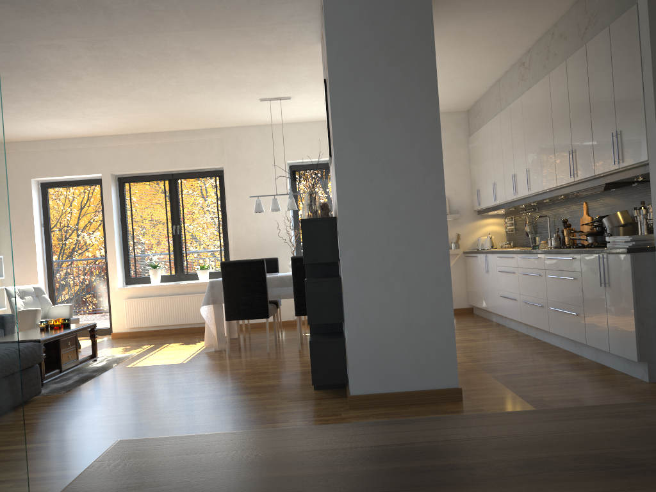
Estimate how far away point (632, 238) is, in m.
3.81
